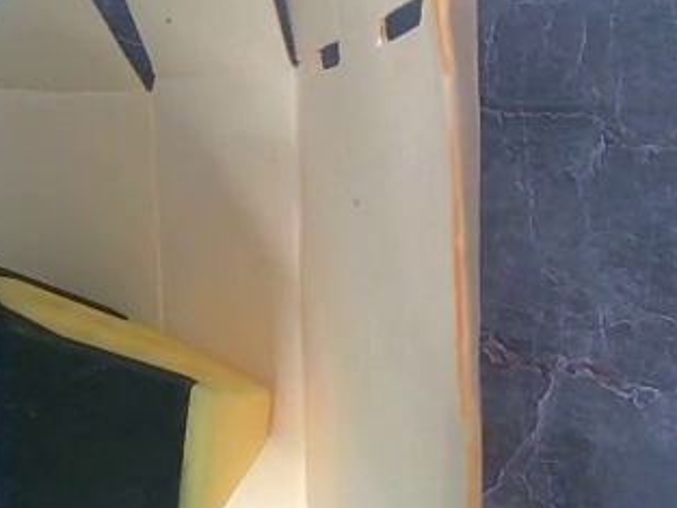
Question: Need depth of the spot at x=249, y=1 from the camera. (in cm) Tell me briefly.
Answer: Close to 19.8 centimetres.

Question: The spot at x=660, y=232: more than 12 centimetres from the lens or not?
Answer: yes

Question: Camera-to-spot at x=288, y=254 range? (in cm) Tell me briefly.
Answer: The spot at x=288, y=254 sits about 20.0 centimetres away.

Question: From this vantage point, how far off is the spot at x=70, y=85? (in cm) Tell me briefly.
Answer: Around 21.8 centimetres.

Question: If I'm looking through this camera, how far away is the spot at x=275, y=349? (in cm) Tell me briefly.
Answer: About 20.0 centimetres.

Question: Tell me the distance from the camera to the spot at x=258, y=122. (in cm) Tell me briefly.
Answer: The depth is 20.3 centimetres.

